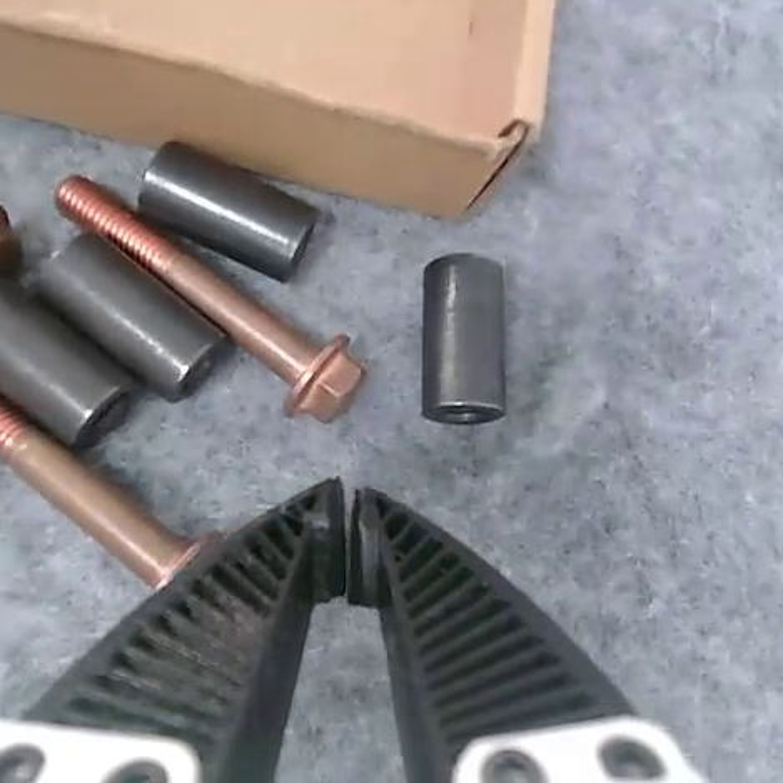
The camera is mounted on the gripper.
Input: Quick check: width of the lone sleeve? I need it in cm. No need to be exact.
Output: 2
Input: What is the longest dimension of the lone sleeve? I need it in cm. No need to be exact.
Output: 4
